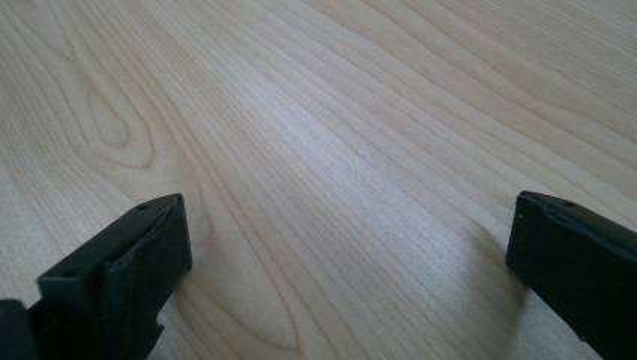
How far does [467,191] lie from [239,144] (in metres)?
0.08

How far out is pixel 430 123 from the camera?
11.8cm

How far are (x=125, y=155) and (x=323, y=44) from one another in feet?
0.29

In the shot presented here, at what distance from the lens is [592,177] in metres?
0.11

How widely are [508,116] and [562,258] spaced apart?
0.224 feet

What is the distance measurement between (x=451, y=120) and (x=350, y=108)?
0.121 ft

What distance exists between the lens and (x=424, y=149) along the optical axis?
11.3cm

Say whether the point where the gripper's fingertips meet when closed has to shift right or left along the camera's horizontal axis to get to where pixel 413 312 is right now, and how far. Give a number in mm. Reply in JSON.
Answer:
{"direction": "right", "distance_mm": 17}

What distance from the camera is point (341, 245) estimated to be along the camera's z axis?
0.321 ft

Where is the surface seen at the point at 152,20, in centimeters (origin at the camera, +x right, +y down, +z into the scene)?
(-7.3, -7.1, 14.3)

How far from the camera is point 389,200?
10.5 cm

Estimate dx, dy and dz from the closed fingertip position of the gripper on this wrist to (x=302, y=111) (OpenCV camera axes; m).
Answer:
(-0.014, -0.032, 0.008)

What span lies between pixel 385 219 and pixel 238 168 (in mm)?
51

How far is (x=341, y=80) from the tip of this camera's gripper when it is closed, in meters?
0.05

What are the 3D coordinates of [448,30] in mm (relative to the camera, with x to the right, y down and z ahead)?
(56, -65, 141)

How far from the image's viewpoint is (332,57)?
0.437ft

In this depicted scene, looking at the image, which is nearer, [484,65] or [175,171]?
[175,171]

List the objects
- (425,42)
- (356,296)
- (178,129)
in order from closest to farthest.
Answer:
(356,296)
(178,129)
(425,42)

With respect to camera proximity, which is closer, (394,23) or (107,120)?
(107,120)

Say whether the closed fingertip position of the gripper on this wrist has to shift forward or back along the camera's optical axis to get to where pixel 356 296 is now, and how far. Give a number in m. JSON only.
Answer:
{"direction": "back", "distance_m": 0.021}

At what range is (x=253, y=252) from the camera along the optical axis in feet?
0.32

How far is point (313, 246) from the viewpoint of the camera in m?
0.10

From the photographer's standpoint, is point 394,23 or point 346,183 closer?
point 346,183

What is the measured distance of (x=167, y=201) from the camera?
7.6 centimetres

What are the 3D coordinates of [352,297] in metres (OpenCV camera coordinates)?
(0.010, 0.033, 0.091)

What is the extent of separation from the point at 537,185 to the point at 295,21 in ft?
0.38

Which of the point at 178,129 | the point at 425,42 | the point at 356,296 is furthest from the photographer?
the point at 425,42
